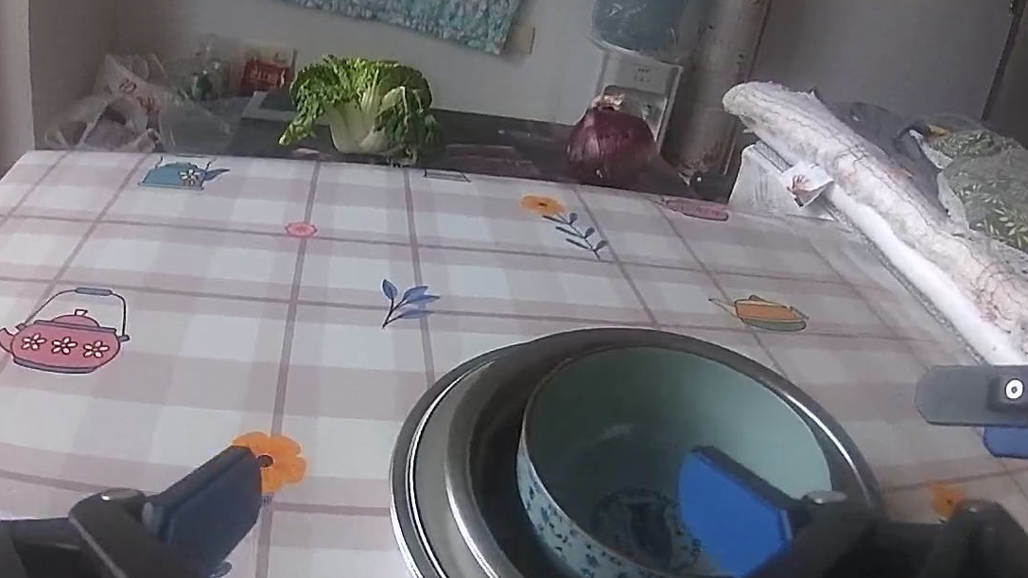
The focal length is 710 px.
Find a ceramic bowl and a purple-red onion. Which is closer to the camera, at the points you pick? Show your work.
Ceramic bowl: at (614, 420), depth ~ 27.6 cm
Purple-red onion: at (608, 147), depth ~ 74.4 cm
Depths: 27.6 < 74.4
Closer to the camera: ceramic bowl
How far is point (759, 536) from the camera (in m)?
0.107
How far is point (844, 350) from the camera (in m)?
0.455
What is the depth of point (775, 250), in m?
0.589
